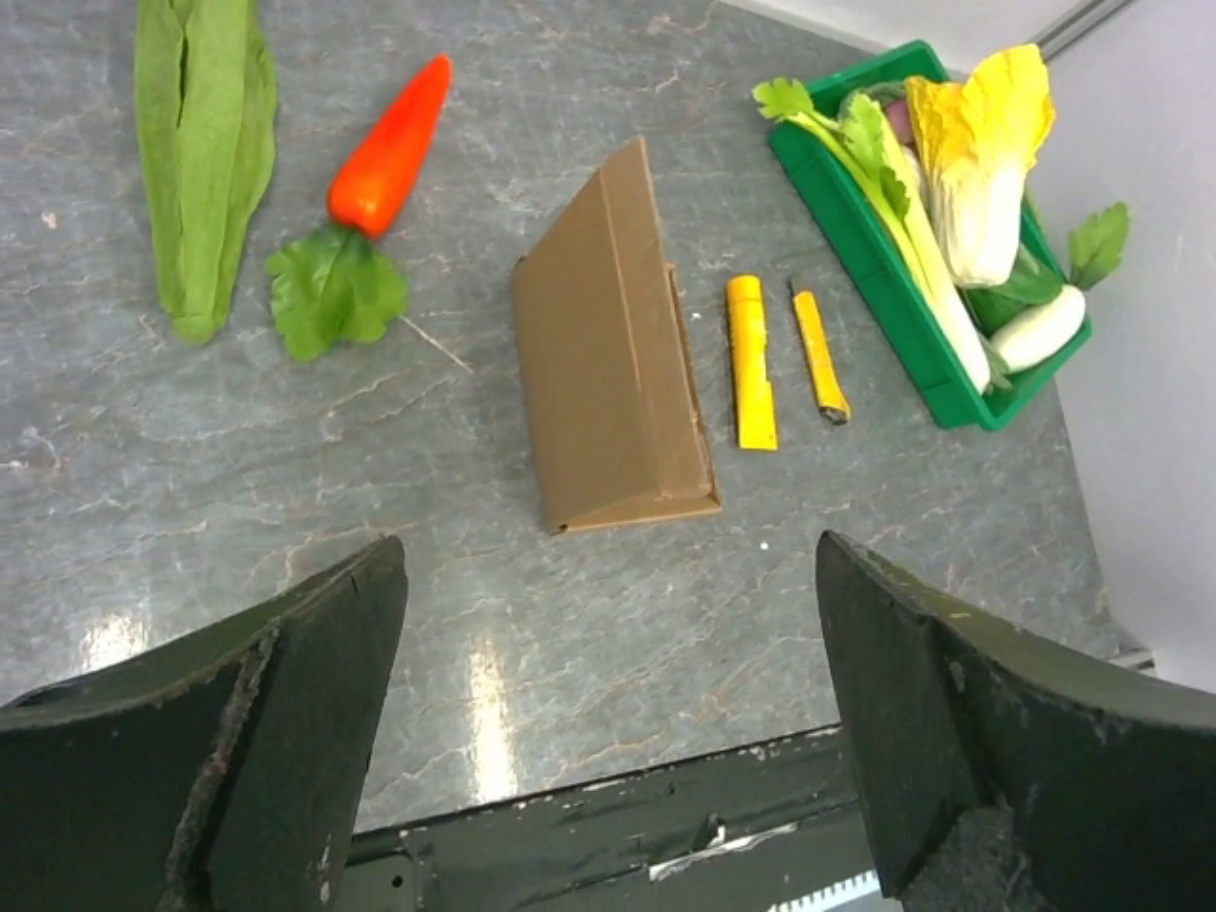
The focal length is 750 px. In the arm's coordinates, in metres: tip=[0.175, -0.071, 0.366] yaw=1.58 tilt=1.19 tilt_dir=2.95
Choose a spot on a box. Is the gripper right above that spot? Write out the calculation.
Box: pixel (610, 390)
Where the gripper would land: (357, 632)
Error right in the image ≈ 0.108 m
Error up in the image ≈ 0.130 m
Image right, in the arm's axes = (cos(yaw), sin(yaw)) = (cos(1.58), sin(1.58)) = (-0.009, 1.000)
Image up, in the arm's axes = (-sin(yaw), cos(yaw)) = (-1.000, -0.009)
Move = error right × image right + error up × image up = 0.108 × (-0.009, 1.000) + 0.130 × (-1.000, -0.009) = (-0.131, 0.107) m
New position = tip + move = (0.175, -0.071) + (-0.131, 0.107) = (0.044, 0.036) m
Distance to move = √((-0.131)² + 0.107²) = 0.169 m
Lined up (within 0.02 m)? 0.169 ≥ 0.02, so no
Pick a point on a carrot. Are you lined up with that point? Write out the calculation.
Carrot: pixel (369, 190)
Where the gripper would land: (357, 632)
Error right in the image ≈ -0.023 m
Error up in the image ≈ 0.279 m
Image right, in the arm's axes = (cos(yaw), sin(yaw)) = (cos(1.58), sin(1.58)) = (-0.009, 1.000)
Image up, in the arm's axes = (-sin(yaw), cos(yaw)) = (-1.000, -0.009)
Move = error right × image right + error up × image up = -0.023 × (-0.009, 1.000) + 0.279 × (-1.000, -0.009) = (-0.279, -0.026) m
New position = tip + move = (0.175, -0.071) + (-0.279, -0.026) = (-0.104, -0.097) m
Distance to move = √((-0.279)² + (-0.026)²) = 0.280 m
Lined up (within 0.02 m)? 0.280 ≥ 0.02, so no
